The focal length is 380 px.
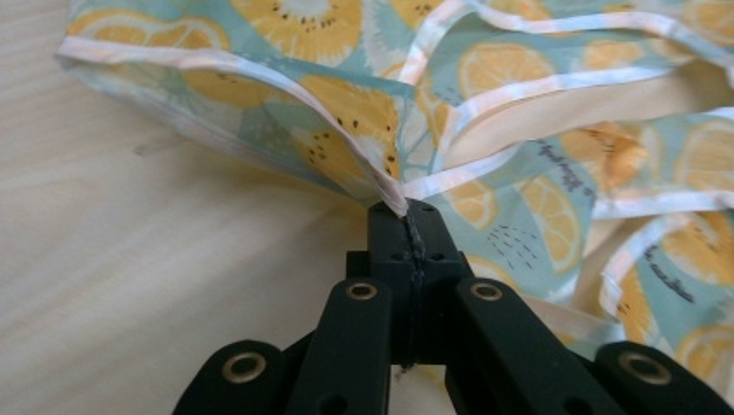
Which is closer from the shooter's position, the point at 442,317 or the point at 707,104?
the point at 442,317

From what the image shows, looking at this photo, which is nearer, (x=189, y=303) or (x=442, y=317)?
(x=442, y=317)

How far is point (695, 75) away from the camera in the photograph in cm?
18.6

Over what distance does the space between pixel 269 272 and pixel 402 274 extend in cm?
6.4

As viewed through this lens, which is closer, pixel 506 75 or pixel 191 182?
pixel 191 182

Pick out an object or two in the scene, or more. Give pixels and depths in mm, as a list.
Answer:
- cloth (520, 78): 164 mm

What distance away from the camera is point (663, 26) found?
18.6cm

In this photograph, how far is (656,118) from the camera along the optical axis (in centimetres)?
17.0

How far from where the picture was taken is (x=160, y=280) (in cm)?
12.1

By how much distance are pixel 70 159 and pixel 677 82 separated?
0.265 m

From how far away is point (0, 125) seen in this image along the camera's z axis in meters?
0.131

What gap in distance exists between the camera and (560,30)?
17.7cm

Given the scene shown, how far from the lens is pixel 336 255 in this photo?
0.395 feet

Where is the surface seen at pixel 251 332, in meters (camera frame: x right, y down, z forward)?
(-0.037, 0.040, 0.119)

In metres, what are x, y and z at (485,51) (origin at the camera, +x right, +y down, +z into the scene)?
(0.052, -0.069, 0.165)

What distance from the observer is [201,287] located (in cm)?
12.2

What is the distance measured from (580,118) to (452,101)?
63 millimetres

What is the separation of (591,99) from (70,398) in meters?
0.223
